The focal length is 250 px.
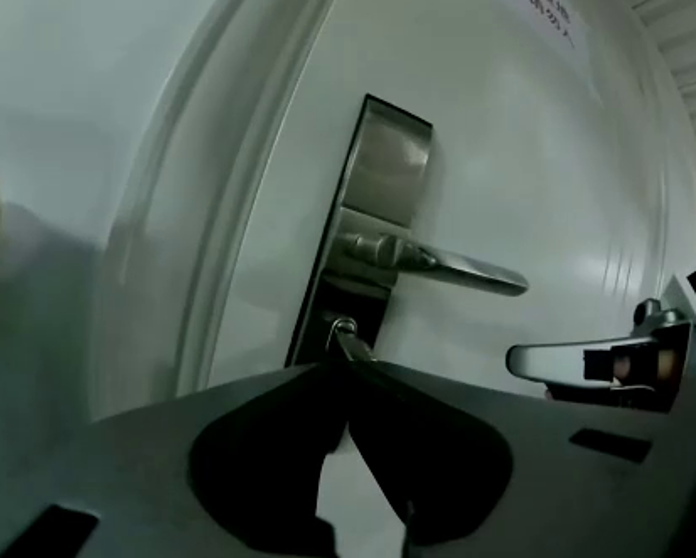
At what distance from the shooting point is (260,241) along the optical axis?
0.18 metres

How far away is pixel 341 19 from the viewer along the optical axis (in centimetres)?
16.2

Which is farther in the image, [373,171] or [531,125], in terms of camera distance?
[531,125]

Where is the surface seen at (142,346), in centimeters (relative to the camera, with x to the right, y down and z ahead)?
(-17.3, 6.4, 18.1)

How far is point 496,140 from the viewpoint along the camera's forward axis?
0.749 feet

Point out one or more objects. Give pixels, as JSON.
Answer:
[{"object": "key", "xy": [342, 338]}]

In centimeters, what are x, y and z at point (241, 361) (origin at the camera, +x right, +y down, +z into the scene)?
(-8.4, 6.9, 19.5)

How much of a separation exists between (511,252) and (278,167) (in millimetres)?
254

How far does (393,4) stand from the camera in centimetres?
17.0

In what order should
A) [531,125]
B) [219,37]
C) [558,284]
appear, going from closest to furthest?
[219,37] < [531,125] < [558,284]

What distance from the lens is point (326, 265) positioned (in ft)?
0.62

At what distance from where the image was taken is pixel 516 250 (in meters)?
0.26

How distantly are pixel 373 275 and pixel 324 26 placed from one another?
0.23 meters

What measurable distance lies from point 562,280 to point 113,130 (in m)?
0.53

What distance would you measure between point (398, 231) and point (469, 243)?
0.289ft

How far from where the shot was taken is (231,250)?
7.20 inches

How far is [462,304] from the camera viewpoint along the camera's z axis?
0.813 feet
